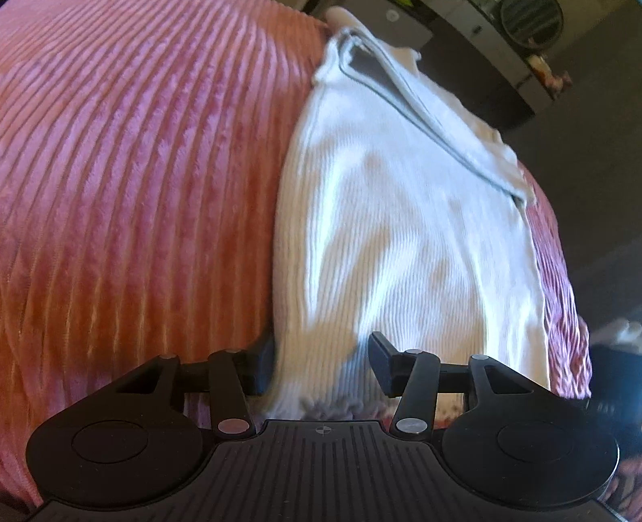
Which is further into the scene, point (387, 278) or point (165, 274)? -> point (387, 278)
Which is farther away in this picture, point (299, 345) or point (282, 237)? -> point (282, 237)
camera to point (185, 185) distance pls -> about 0.151 metres
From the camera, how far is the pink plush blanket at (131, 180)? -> about 0.135 metres
